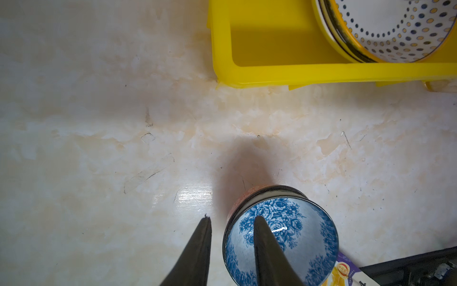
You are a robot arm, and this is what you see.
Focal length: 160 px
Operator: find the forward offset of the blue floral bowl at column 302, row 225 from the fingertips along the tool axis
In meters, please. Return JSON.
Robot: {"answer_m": 0.073}
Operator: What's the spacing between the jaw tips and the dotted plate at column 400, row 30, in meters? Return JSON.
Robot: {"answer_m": 0.320}
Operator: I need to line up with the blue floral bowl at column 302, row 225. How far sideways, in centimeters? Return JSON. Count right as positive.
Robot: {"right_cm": 9.3}
